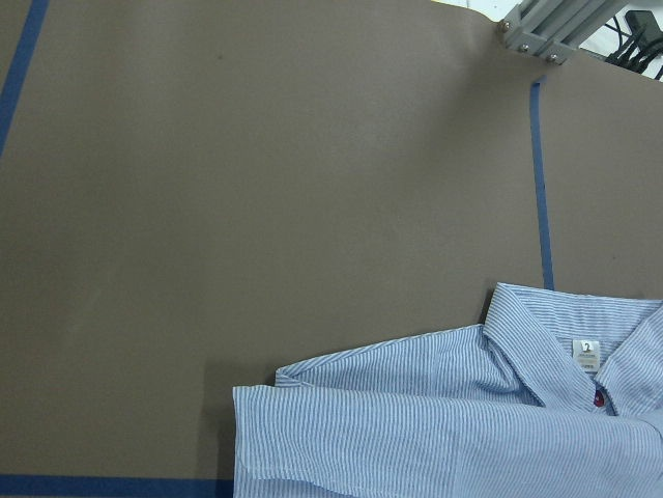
> How far into the scene is the spot at (36, 94), counting from the camera in mm? A rough figure will do. Return JSON.
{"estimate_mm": 297}
> What's the z-distance of the spot at (361, 145) from the camera in mm? A rough figure will do. Return JSON.
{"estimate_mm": 363}
> how far away is the spot at (163, 116) from the camera in this shot
Use mm. A rough figure will do. Return JSON.
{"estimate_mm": 319}
